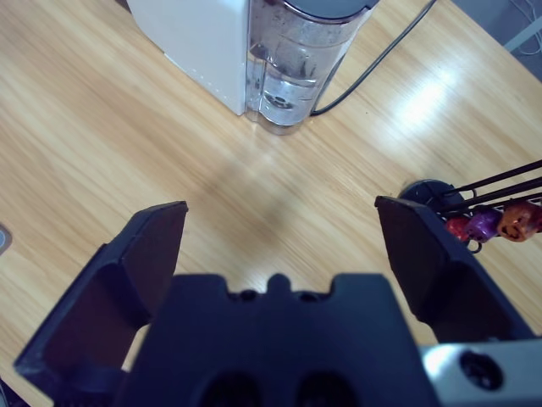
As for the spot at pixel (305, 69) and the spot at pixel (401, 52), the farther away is the spot at pixel (401, 52).
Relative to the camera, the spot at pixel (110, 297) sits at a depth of 7.1 cm.
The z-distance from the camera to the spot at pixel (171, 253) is 10.1 cm.
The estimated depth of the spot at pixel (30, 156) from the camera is 27.4 cm.
